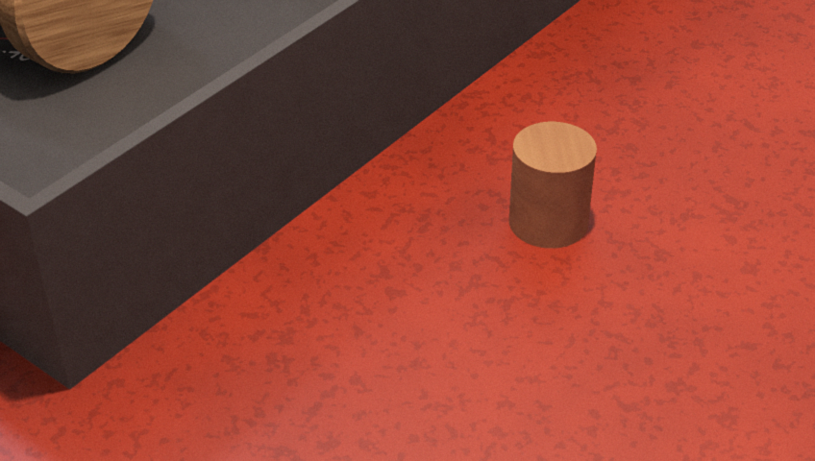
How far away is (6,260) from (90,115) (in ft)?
0.467

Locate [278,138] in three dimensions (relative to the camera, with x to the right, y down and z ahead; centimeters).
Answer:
(-4.6, -3.2, 47.9)

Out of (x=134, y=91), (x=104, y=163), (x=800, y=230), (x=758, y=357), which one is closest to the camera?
(x=104, y=163)

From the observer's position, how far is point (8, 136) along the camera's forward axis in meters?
0.543

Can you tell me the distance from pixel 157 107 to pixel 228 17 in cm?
7.1

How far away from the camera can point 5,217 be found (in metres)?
0.406

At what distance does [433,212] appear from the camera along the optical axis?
20.12 inches

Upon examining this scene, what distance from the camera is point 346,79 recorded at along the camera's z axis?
19.59 inches

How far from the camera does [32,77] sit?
57.4 centimetres

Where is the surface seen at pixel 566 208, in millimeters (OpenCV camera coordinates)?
(57, -8, 484)

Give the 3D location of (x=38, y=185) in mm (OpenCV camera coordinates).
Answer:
(-141, -17, 519)

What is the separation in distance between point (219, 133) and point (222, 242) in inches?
1.78

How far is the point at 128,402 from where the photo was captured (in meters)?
0.441

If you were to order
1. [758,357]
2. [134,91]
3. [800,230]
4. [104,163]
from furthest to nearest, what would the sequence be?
[134,91]
[800,230]
[758,357]
[104,163]

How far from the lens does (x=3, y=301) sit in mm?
441

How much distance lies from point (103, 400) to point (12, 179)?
0.402 ft

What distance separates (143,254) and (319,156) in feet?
0.286

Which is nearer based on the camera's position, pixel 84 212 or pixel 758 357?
pixel 84 212

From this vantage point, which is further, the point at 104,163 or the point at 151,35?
the point at 151,35

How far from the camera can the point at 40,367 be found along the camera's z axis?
0.451 metres

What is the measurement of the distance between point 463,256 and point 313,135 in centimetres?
7.0

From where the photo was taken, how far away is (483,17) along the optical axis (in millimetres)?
559
